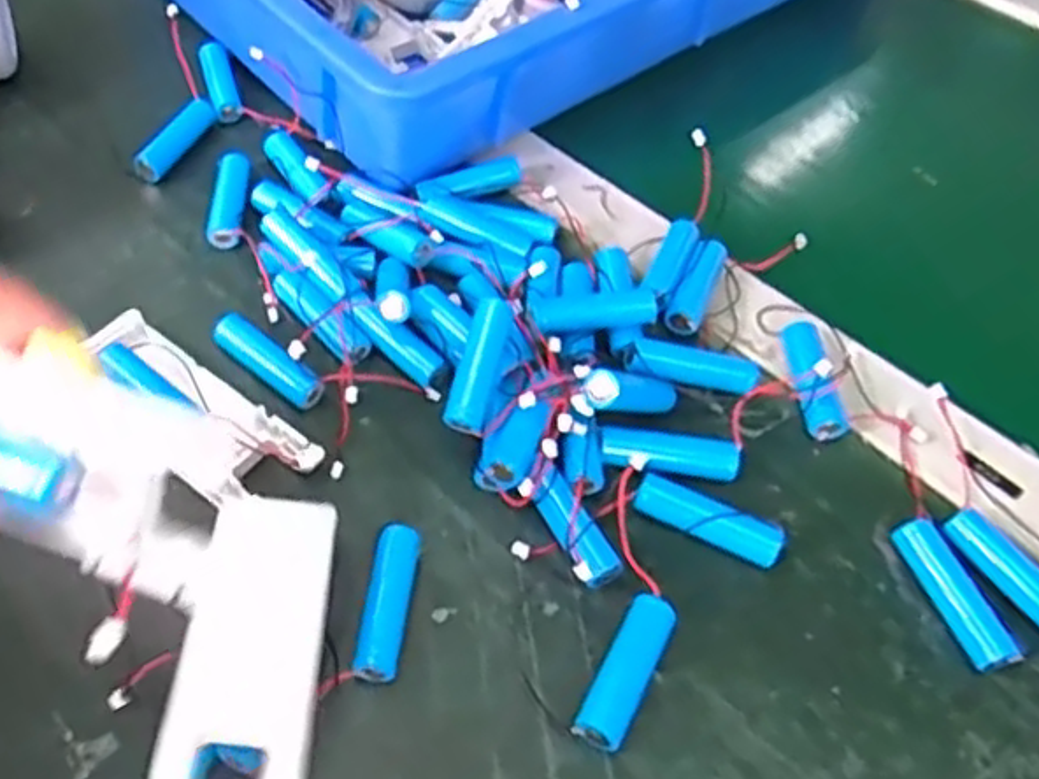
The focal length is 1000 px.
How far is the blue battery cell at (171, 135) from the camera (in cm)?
48.6
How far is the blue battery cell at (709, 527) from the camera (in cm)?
35.5
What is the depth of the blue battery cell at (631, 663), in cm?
32.1
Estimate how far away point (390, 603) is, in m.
0.33
